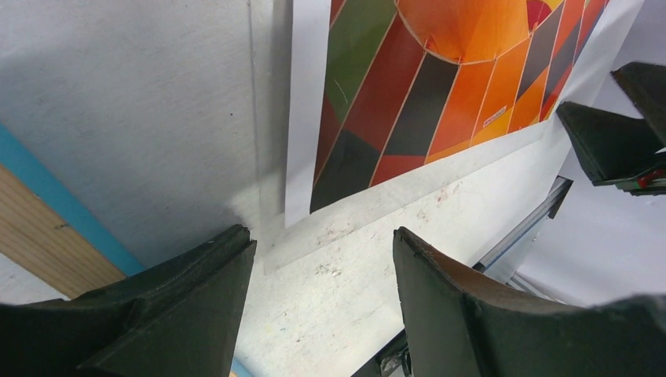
Identify the one closer to the camera: point 411,62 or point 621,106.
[A] point 411,62 [B] point 621,106
A
distance camera point 260,148
[A] 132 millimeters [B] 68 millimeters
A
Can you estimate how far point 376,46 is from point 260,148?
[A] 63 millimeters [B] 29 millimeters
A
Which is nearer to the camera, would you say: point 601,74 or point 376,46?
[A] point 601,74 [B] point 376,46
B
Give me the depth of point 471,169.
[A] 503 millimeters [B] 1745 millimeters [C] 937 millimeters [D] 270 millimeters
D
